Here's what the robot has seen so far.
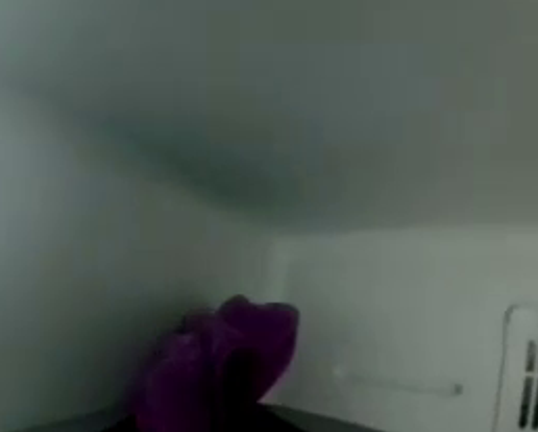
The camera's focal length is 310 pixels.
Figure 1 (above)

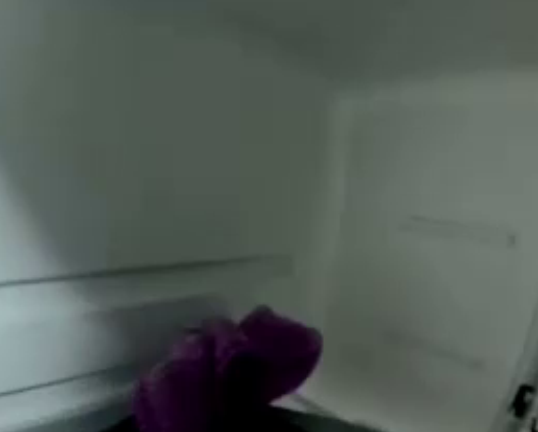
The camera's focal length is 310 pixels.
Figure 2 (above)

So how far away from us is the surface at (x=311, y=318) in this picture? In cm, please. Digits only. 17.2
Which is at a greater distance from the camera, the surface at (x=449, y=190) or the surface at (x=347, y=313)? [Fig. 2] surface at (x=347, y=313)
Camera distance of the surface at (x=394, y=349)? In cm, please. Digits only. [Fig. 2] 15.0
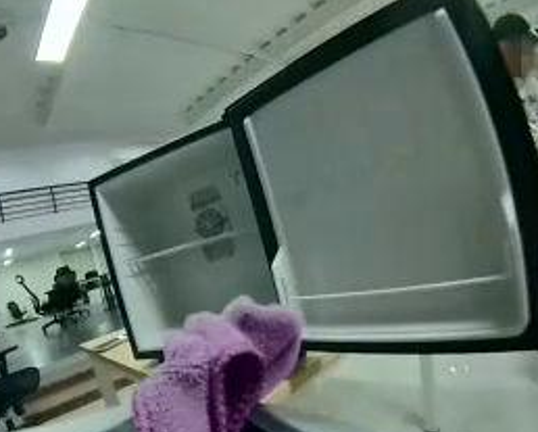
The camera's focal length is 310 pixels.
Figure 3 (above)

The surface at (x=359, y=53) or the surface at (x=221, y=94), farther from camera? surface at (x=221, y=94)
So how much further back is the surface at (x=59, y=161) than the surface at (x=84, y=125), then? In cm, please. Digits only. 115.4
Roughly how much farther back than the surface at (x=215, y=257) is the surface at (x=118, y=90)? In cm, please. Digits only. 207.2
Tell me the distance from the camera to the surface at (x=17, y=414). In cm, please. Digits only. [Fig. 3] 135.3
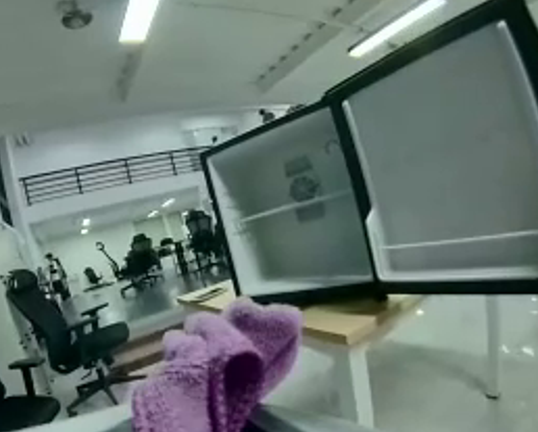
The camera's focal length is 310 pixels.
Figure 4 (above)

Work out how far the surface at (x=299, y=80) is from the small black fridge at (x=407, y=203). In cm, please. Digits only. 383.7
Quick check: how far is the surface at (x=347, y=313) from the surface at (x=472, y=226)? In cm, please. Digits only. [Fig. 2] 7.5
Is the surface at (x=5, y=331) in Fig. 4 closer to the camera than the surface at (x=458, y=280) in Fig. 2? No.
